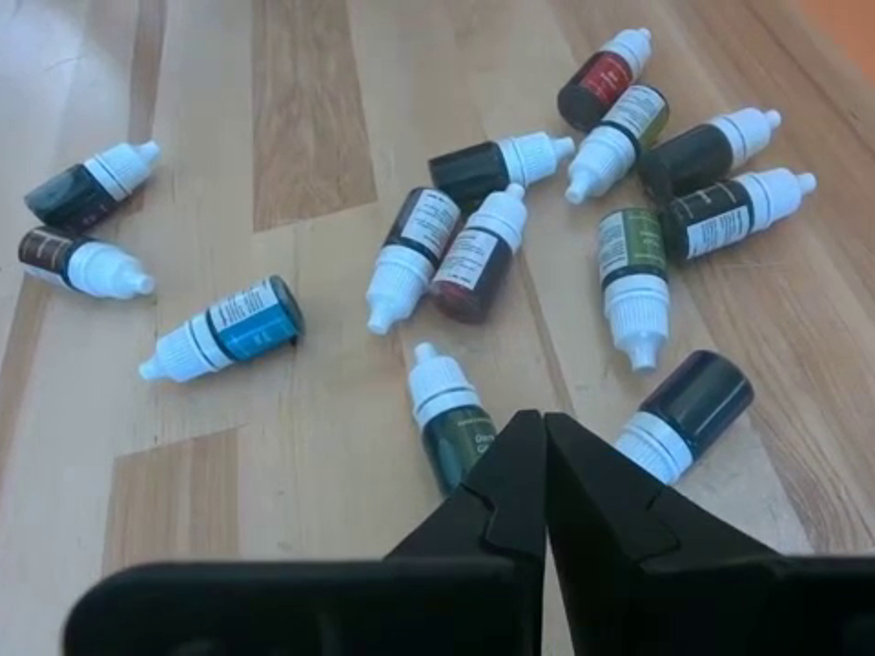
If this image were projected onto a thin translucent screen, which side of the dark vial at [691, 409] would the small vial at [254, 321] seem to be on, right or left, to someone standing behind the screen?
Answer:
right
So that the arms' paths don't cross, which object should the right-hand arm in the image handle, the dark vial at [691, 409] or the small vial at [254, 321]?
Answer:
the dark vial
